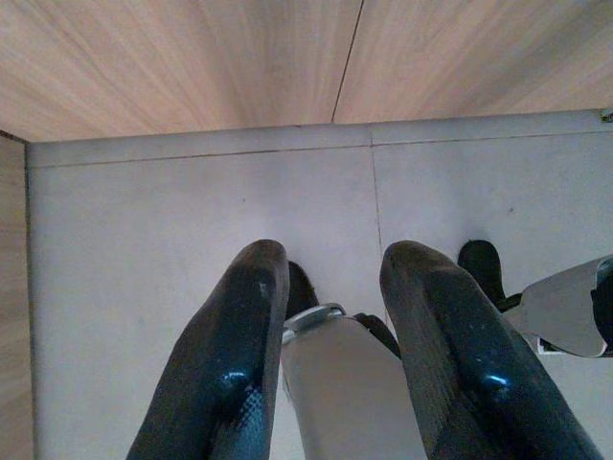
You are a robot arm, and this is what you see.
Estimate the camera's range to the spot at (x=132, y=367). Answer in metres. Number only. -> 0.641
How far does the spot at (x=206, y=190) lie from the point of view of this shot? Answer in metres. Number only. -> 0.653
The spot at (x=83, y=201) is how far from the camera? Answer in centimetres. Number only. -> 64.5
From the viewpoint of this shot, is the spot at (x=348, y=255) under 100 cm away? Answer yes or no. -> yes
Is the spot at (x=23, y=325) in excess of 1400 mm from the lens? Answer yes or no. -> no
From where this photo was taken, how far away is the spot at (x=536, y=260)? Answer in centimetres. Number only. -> 67.9
